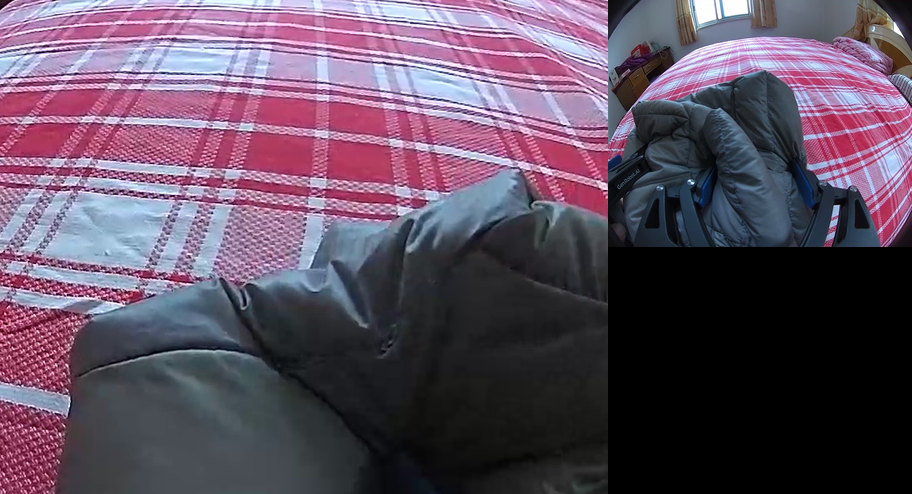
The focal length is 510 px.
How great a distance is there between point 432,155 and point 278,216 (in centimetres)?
9.6

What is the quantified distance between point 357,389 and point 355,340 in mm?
11

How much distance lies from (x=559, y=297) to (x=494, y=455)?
0.036 m

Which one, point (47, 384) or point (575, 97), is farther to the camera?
point (575, 97)

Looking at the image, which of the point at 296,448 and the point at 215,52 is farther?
the point at 215,52

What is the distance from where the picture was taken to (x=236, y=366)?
10.4cm

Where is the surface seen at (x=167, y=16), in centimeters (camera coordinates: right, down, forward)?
(-10.8, -20.4, 40.7)

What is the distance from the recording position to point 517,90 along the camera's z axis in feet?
1.099

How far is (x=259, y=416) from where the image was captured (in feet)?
0.325

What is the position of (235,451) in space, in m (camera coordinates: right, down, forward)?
(-0.012, 0.039, 0.092)

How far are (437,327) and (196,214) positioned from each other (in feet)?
0.442

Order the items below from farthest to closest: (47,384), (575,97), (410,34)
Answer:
(410,34) → (575,97) → (47,384)

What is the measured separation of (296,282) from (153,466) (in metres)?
0.050

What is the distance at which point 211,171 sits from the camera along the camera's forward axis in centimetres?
23.1

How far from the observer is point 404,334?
0.101 meters

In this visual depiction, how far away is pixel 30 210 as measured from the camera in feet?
0.671

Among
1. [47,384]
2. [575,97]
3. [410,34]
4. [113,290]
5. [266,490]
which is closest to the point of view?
[266,490]

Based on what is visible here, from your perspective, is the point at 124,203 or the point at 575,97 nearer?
the point at 124,203

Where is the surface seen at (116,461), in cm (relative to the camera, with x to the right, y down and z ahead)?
(-3.4, 4.0, 8.6)

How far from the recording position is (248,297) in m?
0.113

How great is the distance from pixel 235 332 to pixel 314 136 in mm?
171

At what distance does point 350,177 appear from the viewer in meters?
0.237

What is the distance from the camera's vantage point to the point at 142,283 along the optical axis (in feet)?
0.588
